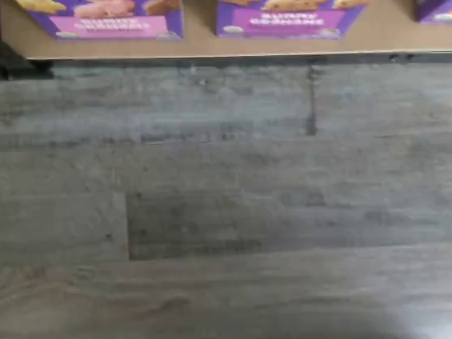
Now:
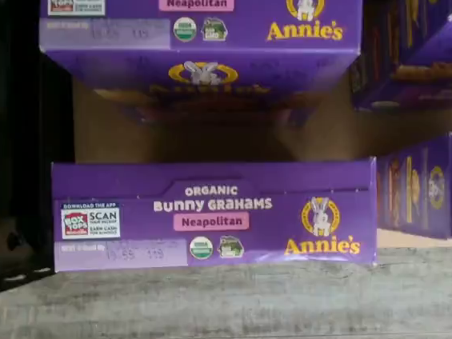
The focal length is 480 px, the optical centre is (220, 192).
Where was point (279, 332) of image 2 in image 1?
[169, 140]
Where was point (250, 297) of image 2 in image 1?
[147, 114]
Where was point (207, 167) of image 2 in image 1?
out of view
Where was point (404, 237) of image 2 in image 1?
[253, 46]
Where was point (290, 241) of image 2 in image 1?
out of view
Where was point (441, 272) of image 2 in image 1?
[290, 93]
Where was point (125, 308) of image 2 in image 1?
[45, 123]
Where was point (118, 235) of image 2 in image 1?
out of view
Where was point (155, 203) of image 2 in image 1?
out of view
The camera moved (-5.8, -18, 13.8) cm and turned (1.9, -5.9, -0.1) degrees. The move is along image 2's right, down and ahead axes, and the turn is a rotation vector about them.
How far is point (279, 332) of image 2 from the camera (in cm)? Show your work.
In image 1: (169, 140)
Lens distortion: small
With the camera's turn undone = (169, 140) rotated by (-1.9, 5.9, 0.1) degrees = (219, 156)
Parallax in y = 156 - 332 = -176 px
Pixels from centre = 156 - 192 = -36 px
Depth = (focal length · move down - pixels from centre · move ahead) / parallax = (480 · (-18) - (-36) · 13.8) / (-176) = (-8640 - (-496.8)) / (-176) = -8143.2 / (-176) = 46.3 cm
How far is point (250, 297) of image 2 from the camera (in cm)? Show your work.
In image 1: (147, 114)
Lens distortion: small
With the camera's turn undone = (147, 114) rotated by (-1.9, 5.9, 0.1) degrees = (197, 131)
Parallax in y = 131 - 297 = -166 px
Pixels from centre = 131 - 192 = -61 px
Depth = (focal length · move down - pixels from centre · move ahead) / parallax = (480 · (-18) - (-61) · 13.8) / (-166) = (-8640 - (-841.8)) / (-166) = -7798.2 / (-166) = 47.0 cm
